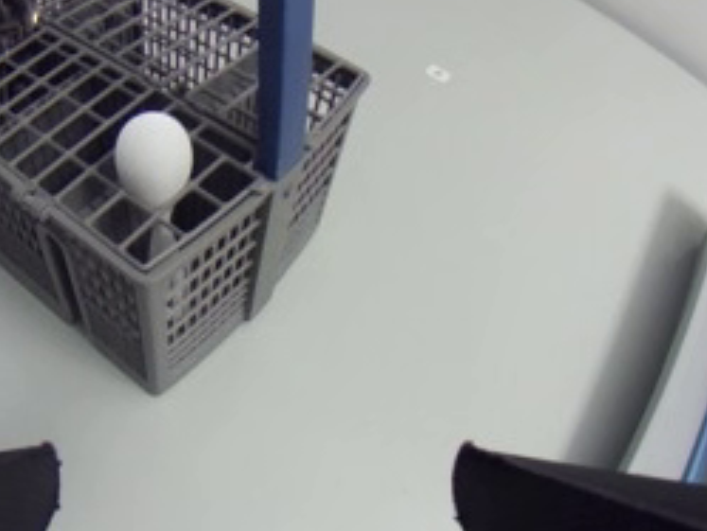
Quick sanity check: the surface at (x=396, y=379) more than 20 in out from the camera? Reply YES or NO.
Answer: NO
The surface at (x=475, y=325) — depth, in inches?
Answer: 14.7
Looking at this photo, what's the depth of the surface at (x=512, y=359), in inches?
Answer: 14.4
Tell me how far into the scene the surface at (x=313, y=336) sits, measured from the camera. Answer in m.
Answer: 0.345
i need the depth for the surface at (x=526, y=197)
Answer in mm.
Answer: 440
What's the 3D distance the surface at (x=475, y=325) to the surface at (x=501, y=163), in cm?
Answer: 13.9
